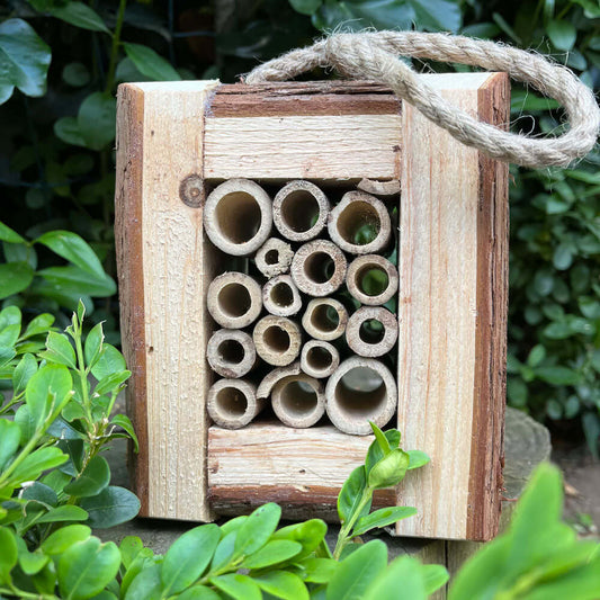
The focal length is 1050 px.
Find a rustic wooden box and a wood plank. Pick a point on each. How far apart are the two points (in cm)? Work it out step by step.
Rustic wooden box: pixel (427, 293), depth ≈ 38.1 cm
Wood plank: pixel (451, 320), depth ≈ 38.0 cm
Difference across the image ≈ 1.3 cm
Depth difference = 38.1 - 38.0 = 0.1 cm
Straight-line distance = sqrt(difference across the image^2 + depth difference^2) = sqrt(1.3^2 + 0.1^2) = 1.3 cm
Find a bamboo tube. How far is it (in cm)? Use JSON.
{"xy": [360, 395], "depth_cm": 43.9}
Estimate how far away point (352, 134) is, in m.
0.384
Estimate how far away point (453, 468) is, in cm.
38.3
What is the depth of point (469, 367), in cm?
38.0
